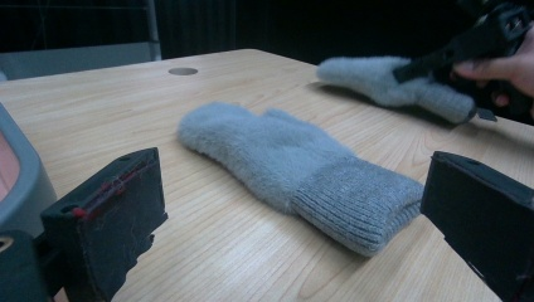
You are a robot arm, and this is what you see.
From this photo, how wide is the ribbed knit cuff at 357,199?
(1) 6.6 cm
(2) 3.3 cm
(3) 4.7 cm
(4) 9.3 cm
(1)
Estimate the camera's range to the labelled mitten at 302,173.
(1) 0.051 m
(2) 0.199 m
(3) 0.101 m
(2)
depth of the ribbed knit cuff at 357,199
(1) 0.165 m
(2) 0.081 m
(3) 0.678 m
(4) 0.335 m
(1)
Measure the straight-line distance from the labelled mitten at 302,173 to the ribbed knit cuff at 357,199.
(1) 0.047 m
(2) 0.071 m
(1)
